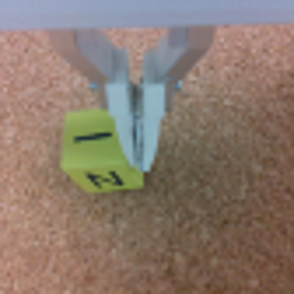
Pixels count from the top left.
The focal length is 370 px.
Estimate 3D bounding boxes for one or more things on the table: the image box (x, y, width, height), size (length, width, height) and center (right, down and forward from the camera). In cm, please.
- yellow cube: [60, 108, 84, 84], [3.4, 3.0, 4.9], [-2.0, 0.5, 19.7] cm

